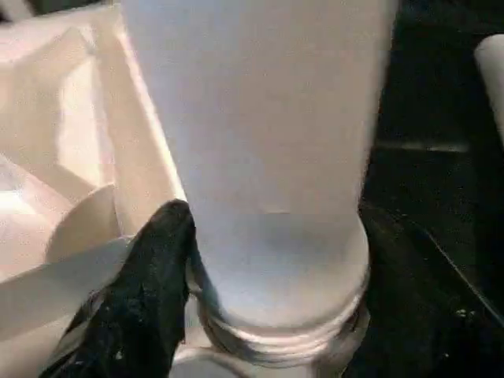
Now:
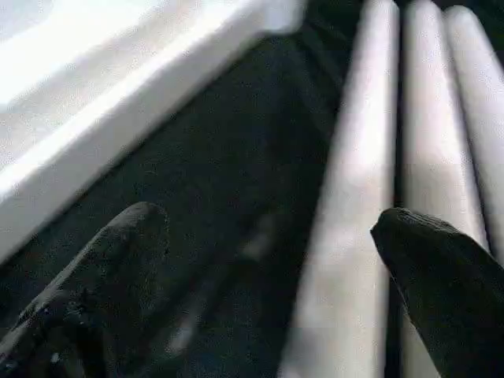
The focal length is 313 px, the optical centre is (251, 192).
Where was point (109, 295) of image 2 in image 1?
on the gripper
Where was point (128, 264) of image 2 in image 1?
on the gripper
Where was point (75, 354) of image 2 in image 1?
on the gripper
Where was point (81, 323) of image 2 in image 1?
on the gripper
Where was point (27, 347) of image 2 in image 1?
on the gripper
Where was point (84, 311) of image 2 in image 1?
on the gripper
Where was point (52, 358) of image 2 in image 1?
on the gripper
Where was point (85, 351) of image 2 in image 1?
on the gripper
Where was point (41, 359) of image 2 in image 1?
on the gripper
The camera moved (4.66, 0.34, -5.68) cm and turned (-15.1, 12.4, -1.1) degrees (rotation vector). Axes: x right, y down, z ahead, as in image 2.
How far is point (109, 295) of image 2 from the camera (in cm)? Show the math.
Match in image 1: it moves with the camera, so can't triangulate
Estimated depth ≈ 6.4 cm
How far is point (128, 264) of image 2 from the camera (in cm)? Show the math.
Match in image 1: it moves with the camera, so can't triangulate
Estimated depth ≈ 7.3 cm
